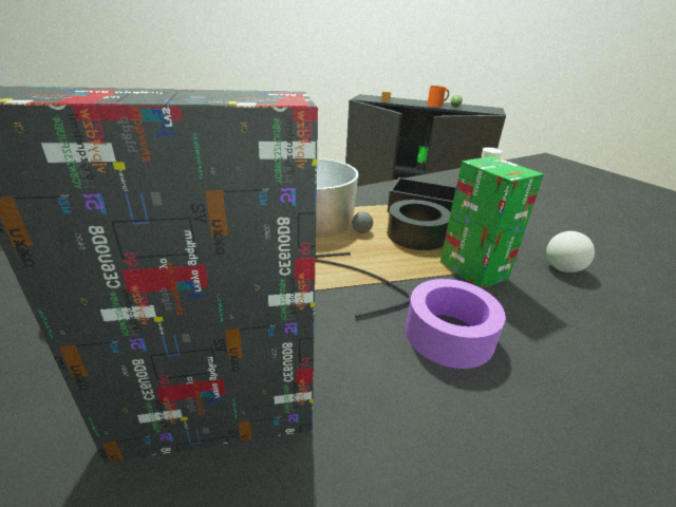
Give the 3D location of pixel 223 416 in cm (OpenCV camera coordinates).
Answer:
(-9.8, 14.0, 32.6)

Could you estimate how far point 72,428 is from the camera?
353 millimetres

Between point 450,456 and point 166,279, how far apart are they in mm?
289

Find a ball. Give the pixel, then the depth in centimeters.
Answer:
(570,251), 58.8 centimeters

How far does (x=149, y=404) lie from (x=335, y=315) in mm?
255

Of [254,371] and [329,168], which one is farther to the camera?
[329,168]

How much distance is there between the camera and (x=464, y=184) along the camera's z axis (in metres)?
0.550

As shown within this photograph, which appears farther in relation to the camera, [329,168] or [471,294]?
[329,168]

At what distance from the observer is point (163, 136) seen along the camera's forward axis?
20.3 cm

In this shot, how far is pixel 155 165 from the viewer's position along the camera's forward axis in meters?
0.210

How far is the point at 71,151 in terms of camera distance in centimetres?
19.8

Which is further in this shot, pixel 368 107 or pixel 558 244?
pixel 368 107

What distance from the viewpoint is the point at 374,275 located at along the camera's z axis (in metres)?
0.582

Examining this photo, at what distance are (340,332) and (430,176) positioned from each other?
0.650m

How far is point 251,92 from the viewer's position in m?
0.241

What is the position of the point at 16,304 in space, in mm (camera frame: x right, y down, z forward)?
(-419, 67, 496)

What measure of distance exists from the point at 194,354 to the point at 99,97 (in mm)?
179

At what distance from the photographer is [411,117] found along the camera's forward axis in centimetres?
188.9
